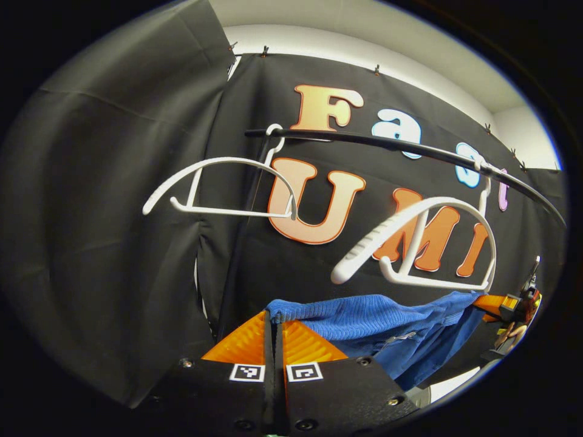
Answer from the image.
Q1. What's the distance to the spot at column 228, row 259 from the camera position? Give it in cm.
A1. 76.0 cm

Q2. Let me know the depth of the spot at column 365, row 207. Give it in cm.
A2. 65.2 cm

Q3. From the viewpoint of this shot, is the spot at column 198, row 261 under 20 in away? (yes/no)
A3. no

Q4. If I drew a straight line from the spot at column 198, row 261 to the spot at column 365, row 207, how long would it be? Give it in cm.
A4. 67.7 cm

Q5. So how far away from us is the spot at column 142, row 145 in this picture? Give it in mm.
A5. 377 mm

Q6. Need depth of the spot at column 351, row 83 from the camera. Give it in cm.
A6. 61.4 cm

